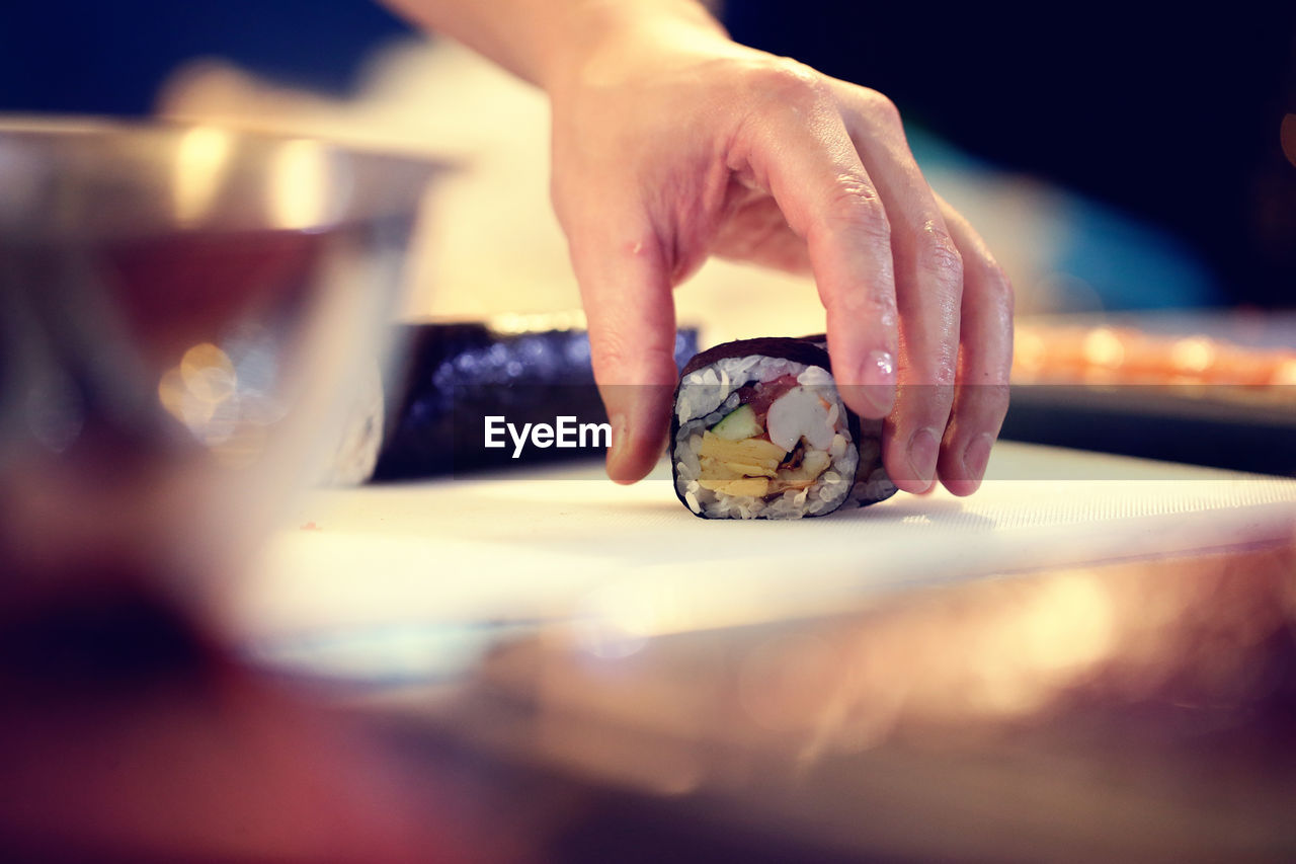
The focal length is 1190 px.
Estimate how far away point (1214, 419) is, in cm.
38.3
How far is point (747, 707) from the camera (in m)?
0.185
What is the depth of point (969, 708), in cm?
18.5
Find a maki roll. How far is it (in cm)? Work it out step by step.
Position in the image: (772, 434)
Edges: (675, 402), (893, 485)
Apparent size = √((893 − 675)² + (485 − 402)²) = 233 px
Actual size ≈ 5.6 cm
Depth = focal length × actual size ÷ apparent size = 1190 × 5.6 ÷ 233 = 28.6 cm
